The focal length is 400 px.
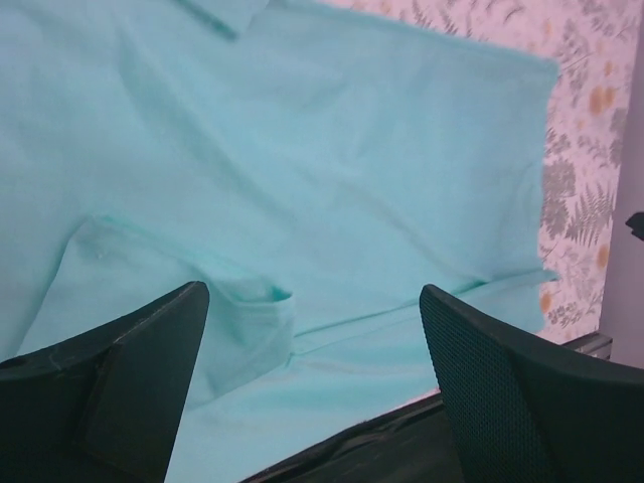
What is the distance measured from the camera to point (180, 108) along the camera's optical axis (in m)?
0.237

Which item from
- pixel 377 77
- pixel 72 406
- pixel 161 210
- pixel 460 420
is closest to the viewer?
pixel 72 406

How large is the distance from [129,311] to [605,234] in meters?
0.679

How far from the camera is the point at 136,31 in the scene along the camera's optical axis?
219 mm

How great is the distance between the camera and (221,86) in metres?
0.249

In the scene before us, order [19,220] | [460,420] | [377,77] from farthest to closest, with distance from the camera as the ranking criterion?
[377,77] > [19,220] > [460,420]

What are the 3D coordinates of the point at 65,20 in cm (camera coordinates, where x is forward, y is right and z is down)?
(20.1, -12.8, -11.6)

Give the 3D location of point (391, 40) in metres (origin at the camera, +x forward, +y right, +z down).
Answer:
(0.321, 0.064, -0.167)

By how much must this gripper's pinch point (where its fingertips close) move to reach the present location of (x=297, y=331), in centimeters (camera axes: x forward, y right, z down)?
(15.7, -1.2, 4.9)

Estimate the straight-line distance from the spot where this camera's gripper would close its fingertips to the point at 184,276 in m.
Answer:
0.131

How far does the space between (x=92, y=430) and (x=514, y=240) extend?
0.480m

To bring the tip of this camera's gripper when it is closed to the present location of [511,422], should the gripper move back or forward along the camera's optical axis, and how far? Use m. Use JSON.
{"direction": "back", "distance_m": 0.071}

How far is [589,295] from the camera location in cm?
60.3

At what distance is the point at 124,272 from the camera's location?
23.1 centimetres

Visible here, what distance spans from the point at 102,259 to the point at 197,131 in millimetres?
95

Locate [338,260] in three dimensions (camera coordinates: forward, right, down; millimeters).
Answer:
(320, 20, 12)

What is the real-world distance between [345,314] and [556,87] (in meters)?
0.393

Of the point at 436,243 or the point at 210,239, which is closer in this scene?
the point at 210,239

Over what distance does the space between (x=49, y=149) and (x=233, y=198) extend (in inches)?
4.14

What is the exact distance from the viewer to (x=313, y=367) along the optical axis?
1.048 ft

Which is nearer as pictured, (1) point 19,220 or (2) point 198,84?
(1) point 19,220

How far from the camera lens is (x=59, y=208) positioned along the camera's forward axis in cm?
21.0

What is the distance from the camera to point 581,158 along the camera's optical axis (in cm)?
53.0

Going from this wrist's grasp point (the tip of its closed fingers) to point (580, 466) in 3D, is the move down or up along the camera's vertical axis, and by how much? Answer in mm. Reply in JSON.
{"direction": "down", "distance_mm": 17}

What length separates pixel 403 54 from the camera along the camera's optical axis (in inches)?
12.98

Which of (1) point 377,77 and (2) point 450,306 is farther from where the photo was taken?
(1) point 377,77

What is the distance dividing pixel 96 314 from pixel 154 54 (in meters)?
0.153
